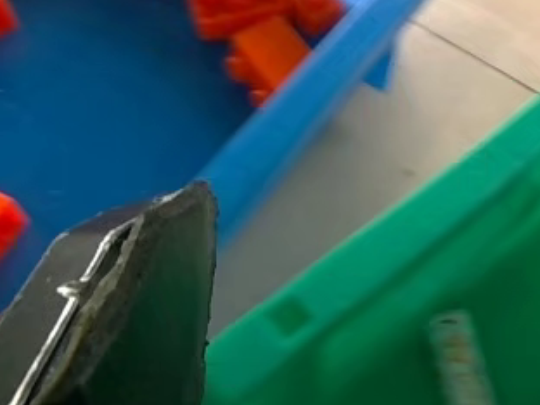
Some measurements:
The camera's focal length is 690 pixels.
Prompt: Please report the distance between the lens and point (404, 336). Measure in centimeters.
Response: 19.7

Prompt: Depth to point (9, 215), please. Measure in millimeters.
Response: 202

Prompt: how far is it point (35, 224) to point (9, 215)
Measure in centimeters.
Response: 0.9

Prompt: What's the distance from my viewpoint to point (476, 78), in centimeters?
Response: 23.9

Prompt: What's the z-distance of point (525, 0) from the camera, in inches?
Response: 10.0

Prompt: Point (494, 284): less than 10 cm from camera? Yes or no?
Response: no

